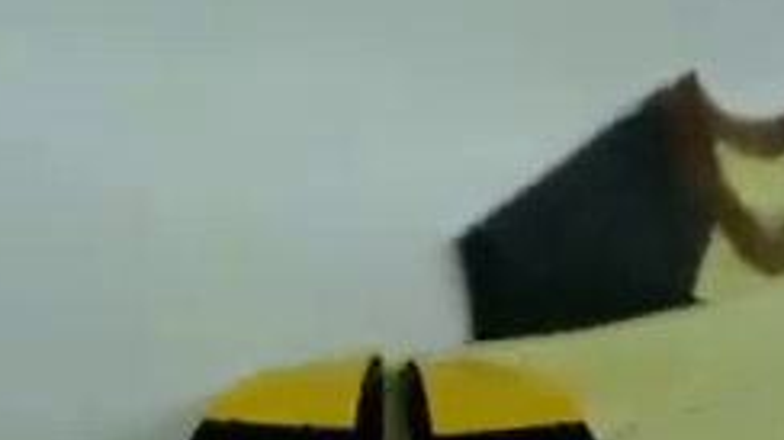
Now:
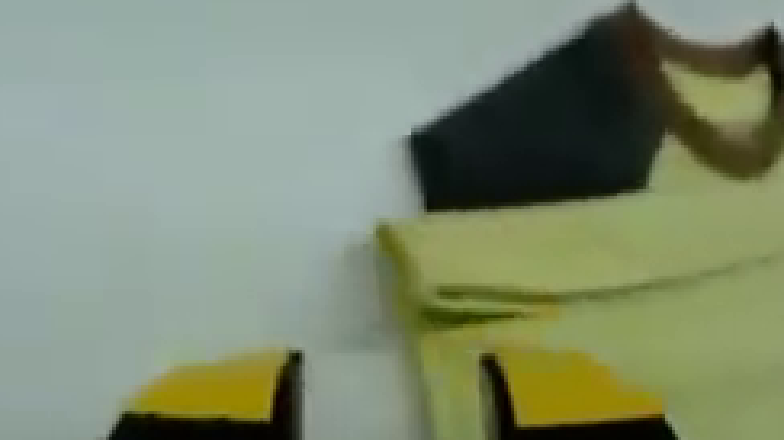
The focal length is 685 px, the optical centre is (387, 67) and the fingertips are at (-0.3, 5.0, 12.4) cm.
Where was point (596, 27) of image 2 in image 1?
[655, 102]
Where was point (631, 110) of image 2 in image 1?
[678, 194]
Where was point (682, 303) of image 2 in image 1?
[714, 419]
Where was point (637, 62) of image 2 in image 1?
[692, 143]
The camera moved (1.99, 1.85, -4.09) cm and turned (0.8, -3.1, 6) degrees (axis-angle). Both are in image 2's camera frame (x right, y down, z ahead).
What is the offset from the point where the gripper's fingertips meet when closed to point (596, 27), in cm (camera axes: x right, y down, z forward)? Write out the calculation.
Same point in image 1: (655, 102)
Lens distortion: small
Without the rotation = (655, 102) rotated by (-0.8, 3.1, -6) degrees = (702, 82)
Shift in x = 702 - 596 = 106 px
Pixels from centre = 702 - 387 = 315 px
Depth = (focal length * move right - pixels from centre * move ahead) / shift = (685 * 1.99 - 315 * (-4.09)) / 106 = (1363.15 - (-1288.35)) / 106 = 2651.5 / 106 = 25.0 cm
Right of the camera ≈ 7.9 cm
Down from the camera ≈ -1.5 cm
Offset = (right, down, depth) - fingertips = (7.9, -1.5, 25.0) - (-0.3, 5.0, 12.4) = (8.2, -6.5, 12.6) cm
Between the fingers? no
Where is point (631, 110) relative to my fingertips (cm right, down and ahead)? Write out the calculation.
Same point in image 1: (678, 194)
Lens distortion: too large to triangulate
Estimated depth ≈ 23.4 cm
Right of the camera ≈ 8.7 cm
Down from the camera ≈ 1.5 cm
Offset = (right, down, depth) - fingertips = (8.7, 1.5, 23.4) - (-0.3, 5.0, 12.4) = (9.0, -3.5, 11.0) cm
Between the fingers? no
